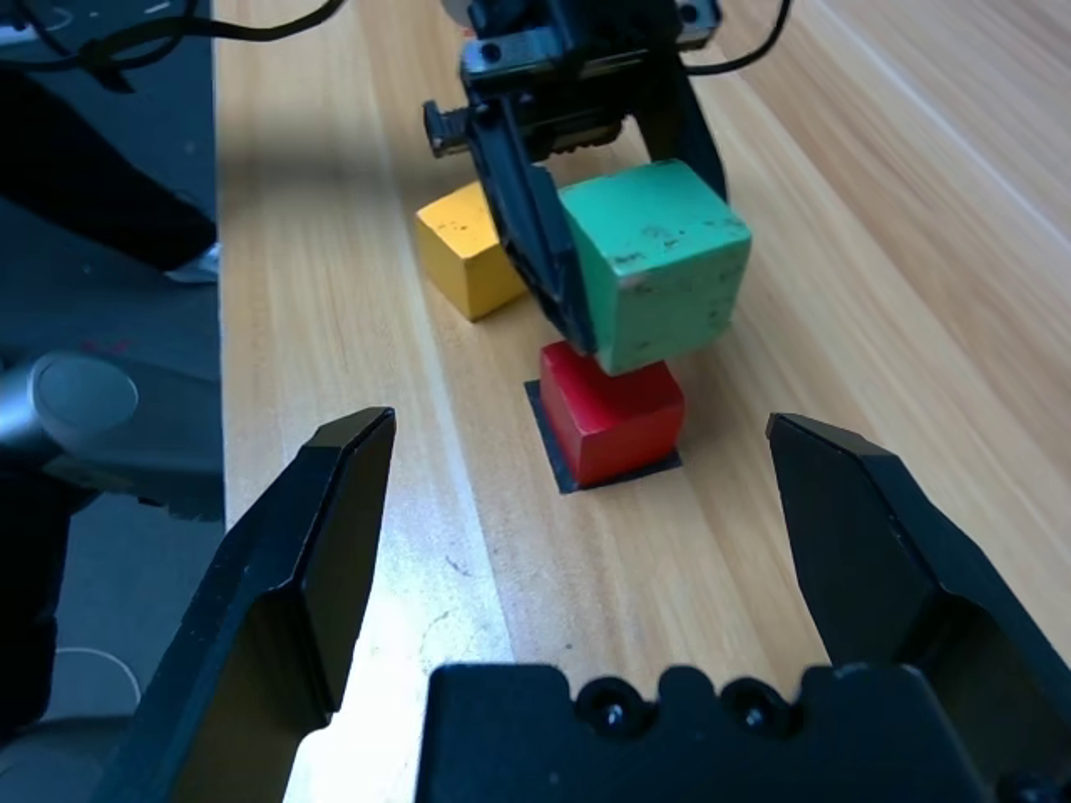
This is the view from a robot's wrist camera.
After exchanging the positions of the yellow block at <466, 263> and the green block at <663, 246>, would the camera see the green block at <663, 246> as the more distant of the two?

Yes

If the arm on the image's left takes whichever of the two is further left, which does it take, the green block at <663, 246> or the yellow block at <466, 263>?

The yellow block

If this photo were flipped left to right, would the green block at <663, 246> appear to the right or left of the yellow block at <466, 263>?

Left

